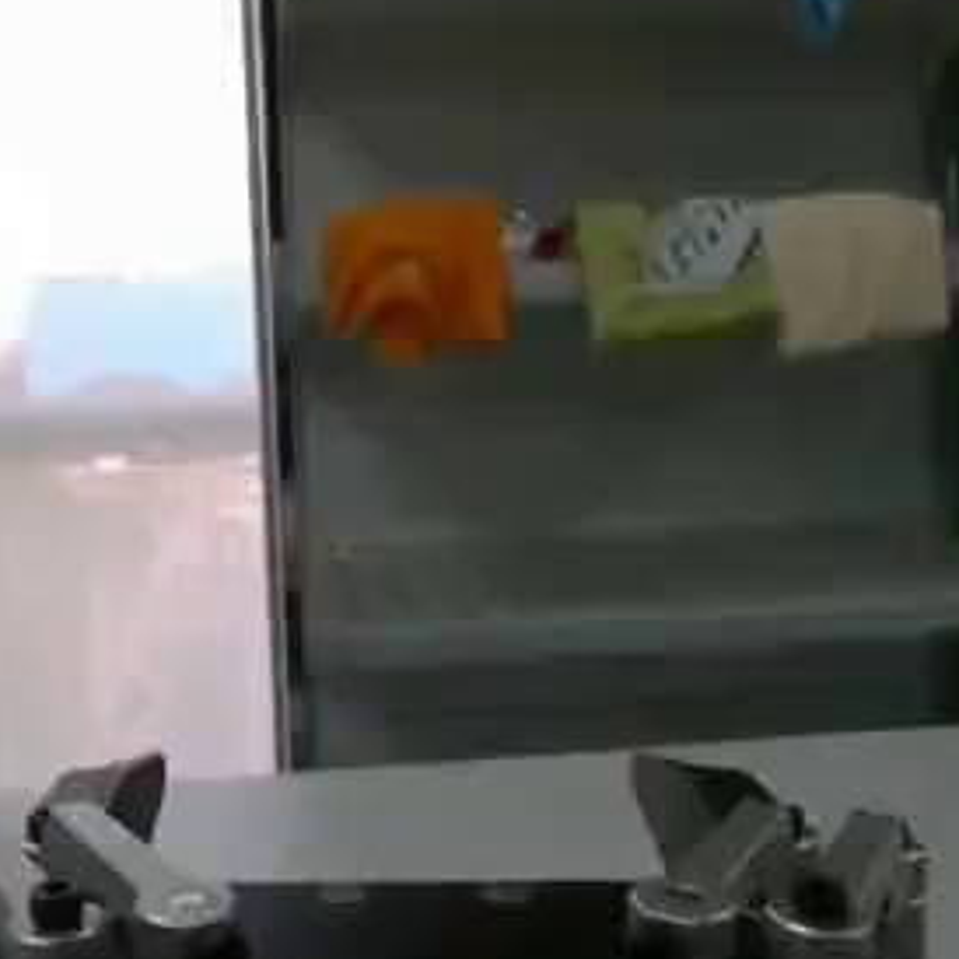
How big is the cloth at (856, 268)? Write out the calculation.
True size ≈ 15.0 cm
Opposite edges: (848, 195), (864, 341)
Apparent size = √((864 − 848)² + (341 − 195)²) = 147 px
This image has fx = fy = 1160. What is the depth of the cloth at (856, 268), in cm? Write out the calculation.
Distance = focal length × true size / apparent size = 1160 × 15.0 / 147 = 118.4 cm
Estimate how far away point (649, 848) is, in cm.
52.2
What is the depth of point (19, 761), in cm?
178.9
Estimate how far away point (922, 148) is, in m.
1.56
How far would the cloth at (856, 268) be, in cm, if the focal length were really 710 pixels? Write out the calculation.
Distance = focal length × true size / apparent size = 710 × 15.0 / 147 = 72.4 cm
